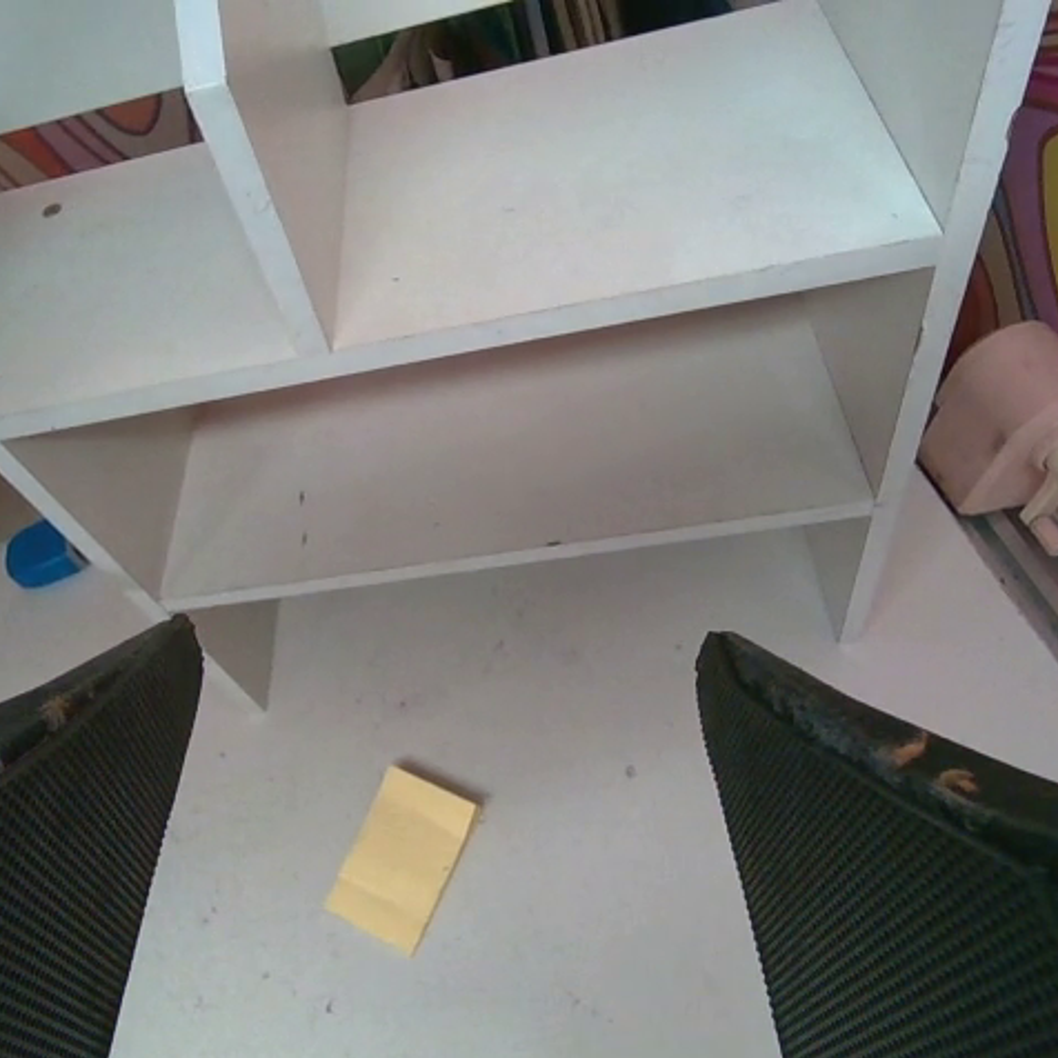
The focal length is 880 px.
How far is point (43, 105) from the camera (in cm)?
34.8
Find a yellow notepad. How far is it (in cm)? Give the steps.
Position in the image: (418, 823)
Edge pixels: (369, 929), (435, 788)
Span in the image = sqrt((435 - 369)^2 + (929 - 788)^2) = 156 px
Real span: about 7.2 cm
Depth = focal length * real span / span in the image = 880 * 7.2 / 156 = 40.6 cm
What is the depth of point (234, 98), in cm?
21.3
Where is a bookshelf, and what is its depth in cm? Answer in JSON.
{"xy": [610, 298], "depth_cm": 26.2}
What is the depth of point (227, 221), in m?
0.331
